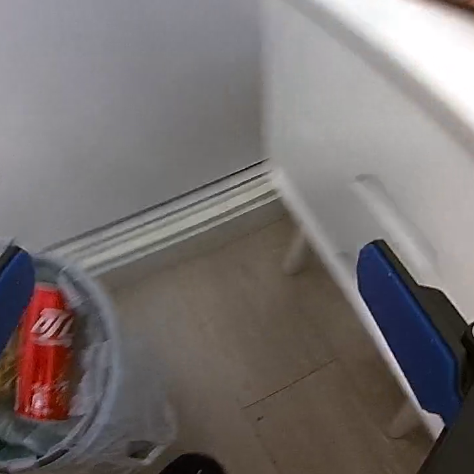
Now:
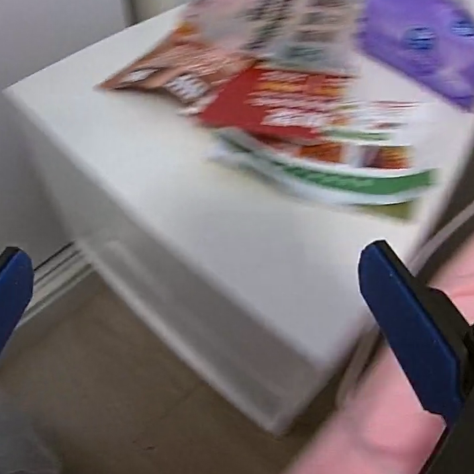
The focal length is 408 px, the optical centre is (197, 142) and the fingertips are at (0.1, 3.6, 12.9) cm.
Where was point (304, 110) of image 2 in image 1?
out of view
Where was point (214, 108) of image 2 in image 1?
out of view
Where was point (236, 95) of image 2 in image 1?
out of view
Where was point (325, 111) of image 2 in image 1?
out of view
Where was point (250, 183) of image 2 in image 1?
out of view
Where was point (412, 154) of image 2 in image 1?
out of view
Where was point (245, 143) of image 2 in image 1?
out of view
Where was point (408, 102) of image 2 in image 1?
out of view
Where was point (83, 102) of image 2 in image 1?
[388, 1]
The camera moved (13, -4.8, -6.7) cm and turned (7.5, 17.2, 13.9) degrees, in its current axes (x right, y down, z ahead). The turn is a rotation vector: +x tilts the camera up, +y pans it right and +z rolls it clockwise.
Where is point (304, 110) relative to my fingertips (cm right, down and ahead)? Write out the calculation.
Match in image 1: out of view, so can't triangulate
Estimated depth: about 28.6 cm
Right of the camera: about 7.7 cm
Down from the camera: about -2.2 cm
Offset = (right, down, depth) - fingertips = (7.7, -2.2, 28.6) - (0.1, 3.6, 12.9) = (7.6, -5.8, 15.7) cm
Would the fingertips close on that exact spot? no
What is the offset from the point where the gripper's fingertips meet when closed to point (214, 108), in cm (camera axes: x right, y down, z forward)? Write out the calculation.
Match in image 1: out of view, so can't triangulate
Estimated depth: about 30.6 cm
Right of the camera = (x - centre x) * depth / focal length = (214 - 197) * 30.6 / 408 = 1.3 cm
Down from the camera = (y - centre y) * depth / focal length = (108 - 142) * 30.6 / 408 = -2.6 cm
Offset = (right, down, depth) - fingertips = (1.3, -2.6, 30.6) - (0.1, 3.6, 12.9) = (1.2, -6.2, 17.7) cm
Would the fingertips close on that exact spot? no
